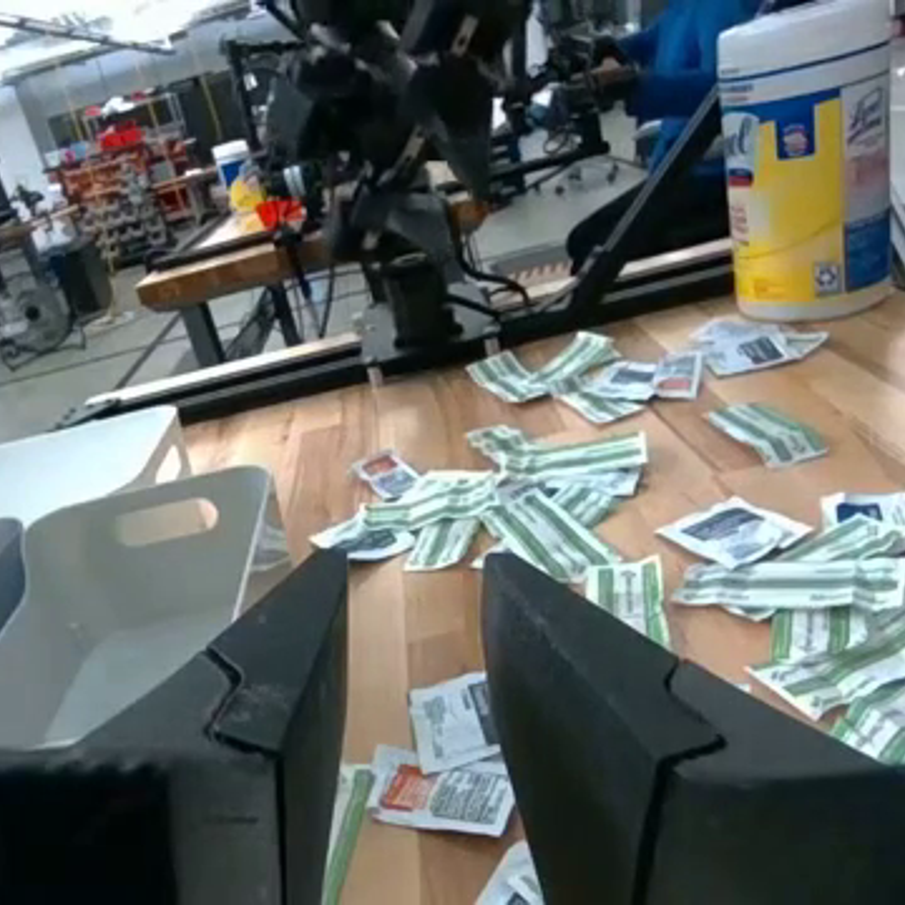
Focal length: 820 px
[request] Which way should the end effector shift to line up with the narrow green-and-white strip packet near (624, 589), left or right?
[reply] right
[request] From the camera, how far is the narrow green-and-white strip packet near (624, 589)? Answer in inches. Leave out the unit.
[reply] 15.3
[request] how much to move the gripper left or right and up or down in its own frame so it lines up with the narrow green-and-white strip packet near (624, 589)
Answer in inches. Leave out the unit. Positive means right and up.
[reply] [4.7, -5.3]
